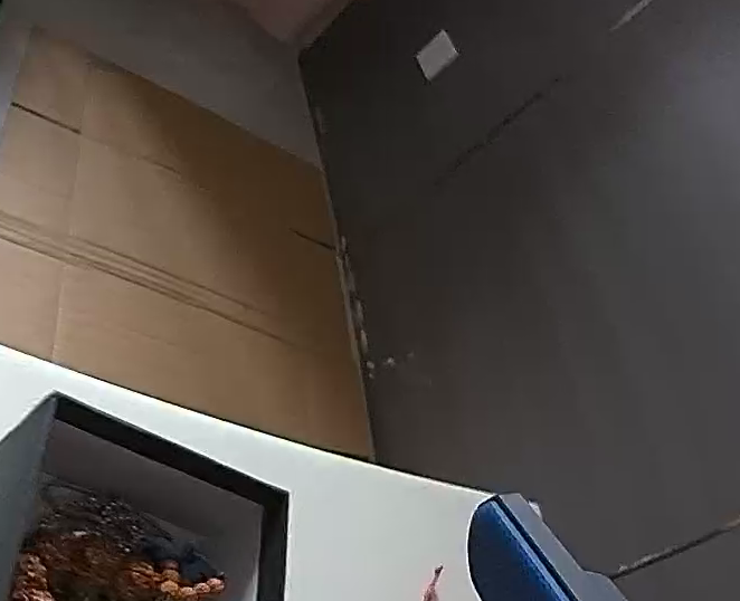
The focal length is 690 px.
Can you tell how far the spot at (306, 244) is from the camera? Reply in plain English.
Looking through the camera, the spot at (306, 244) is about 130.7 cm away.
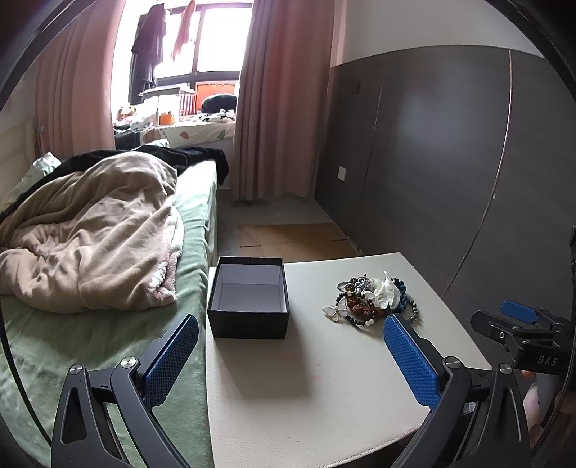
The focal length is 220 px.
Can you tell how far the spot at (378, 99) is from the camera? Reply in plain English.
Looking through the camera, the spot at (378, 99) is about 91.3 cm away.
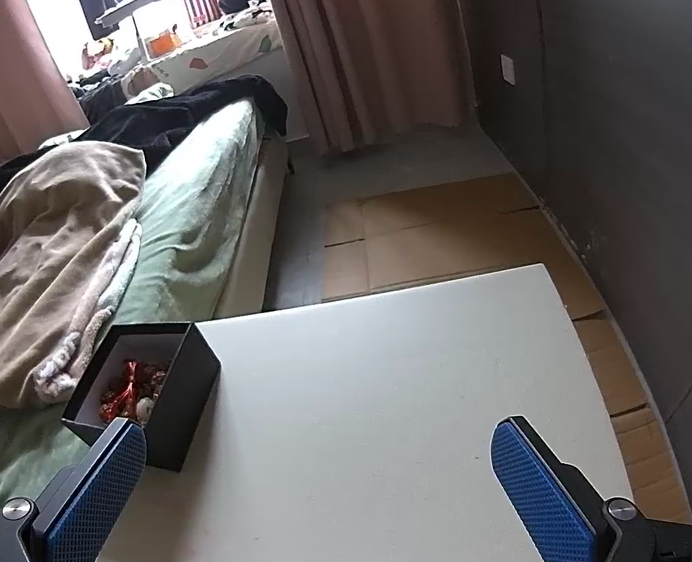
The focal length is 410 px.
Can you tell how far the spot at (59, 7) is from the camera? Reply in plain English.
Looking through the camera, the spot at (59, 7) is about 143.2 cm away.
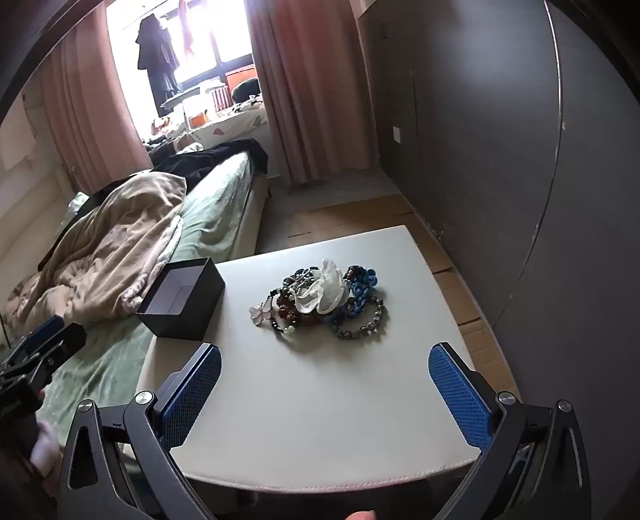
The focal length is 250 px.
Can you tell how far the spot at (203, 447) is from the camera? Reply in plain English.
Looking through the camera, the spot at (203, 447) is about 19.7 cm away.
